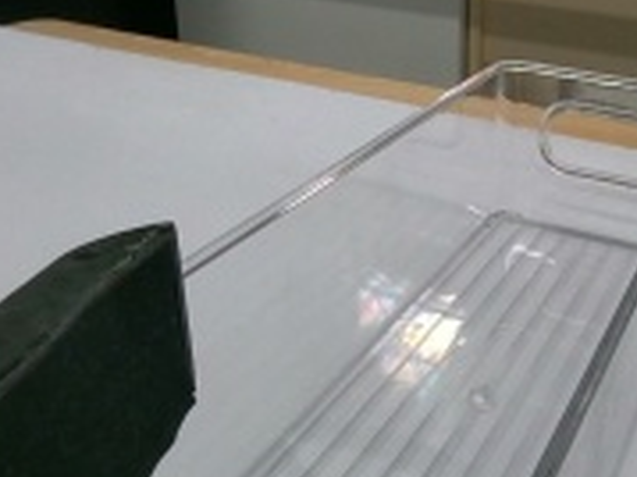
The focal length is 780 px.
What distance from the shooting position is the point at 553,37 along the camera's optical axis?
146.3cm

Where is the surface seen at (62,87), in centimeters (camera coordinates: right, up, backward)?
(-16.3, 10.0, -54.6)

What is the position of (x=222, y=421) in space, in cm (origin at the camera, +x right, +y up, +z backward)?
(-2.4, -4.8, -21.5)

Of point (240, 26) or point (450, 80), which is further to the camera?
point (240, 26)

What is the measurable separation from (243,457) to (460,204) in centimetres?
14.2

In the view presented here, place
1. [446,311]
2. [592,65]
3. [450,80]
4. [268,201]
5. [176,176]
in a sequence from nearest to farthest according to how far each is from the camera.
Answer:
[446,311] < [268,201] < [176,176] < [592,65] < [450,80]

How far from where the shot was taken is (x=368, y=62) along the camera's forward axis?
171.1cm

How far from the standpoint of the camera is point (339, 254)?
0.242m

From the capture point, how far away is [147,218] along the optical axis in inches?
14.59

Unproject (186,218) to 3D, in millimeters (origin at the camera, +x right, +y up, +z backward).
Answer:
(-57, 9, -369)

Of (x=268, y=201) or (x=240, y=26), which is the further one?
(x=240, y=26)

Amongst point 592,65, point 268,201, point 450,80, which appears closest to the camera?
point 268,201

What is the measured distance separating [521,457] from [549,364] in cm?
4.4

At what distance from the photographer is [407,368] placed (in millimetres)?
259

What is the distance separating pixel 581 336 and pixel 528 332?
0.063 ft

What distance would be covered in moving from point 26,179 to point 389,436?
0.857 ft

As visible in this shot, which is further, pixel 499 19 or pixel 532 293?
pixel 499 19

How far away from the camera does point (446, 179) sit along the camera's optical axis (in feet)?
0.979

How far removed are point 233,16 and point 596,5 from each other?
0.869 meters

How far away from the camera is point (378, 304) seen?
0.275 meters

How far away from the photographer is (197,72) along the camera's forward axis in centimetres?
56.4

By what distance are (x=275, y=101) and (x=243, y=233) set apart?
1.049ft

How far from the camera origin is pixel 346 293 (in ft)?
0.828
